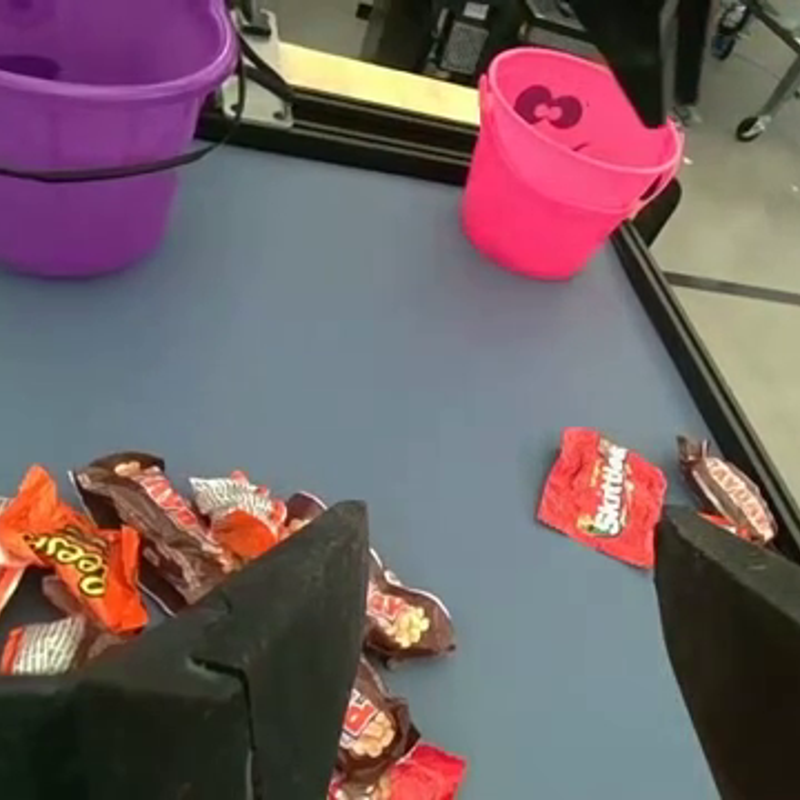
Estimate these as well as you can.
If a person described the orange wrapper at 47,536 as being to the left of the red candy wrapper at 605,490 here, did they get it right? yes
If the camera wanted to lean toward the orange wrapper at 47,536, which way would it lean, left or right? left
